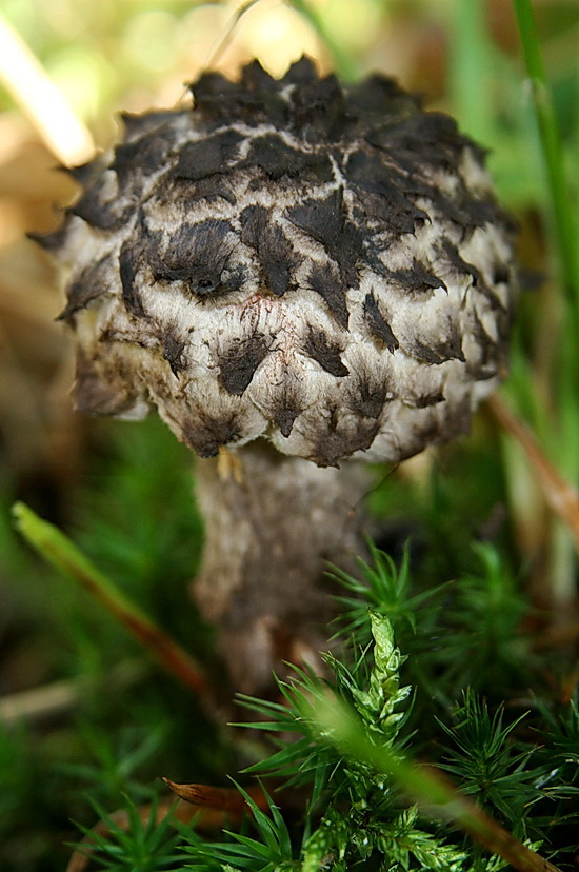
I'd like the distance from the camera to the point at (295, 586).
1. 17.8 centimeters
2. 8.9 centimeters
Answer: 1.
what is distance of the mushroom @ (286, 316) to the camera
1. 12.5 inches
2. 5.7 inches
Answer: 2.
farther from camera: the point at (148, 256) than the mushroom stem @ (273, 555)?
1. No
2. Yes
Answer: 1.
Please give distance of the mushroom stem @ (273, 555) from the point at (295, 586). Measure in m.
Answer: 0.006 meters
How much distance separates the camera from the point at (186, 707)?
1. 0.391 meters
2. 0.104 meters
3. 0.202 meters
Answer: 3.
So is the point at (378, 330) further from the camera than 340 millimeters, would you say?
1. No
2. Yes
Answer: 1.
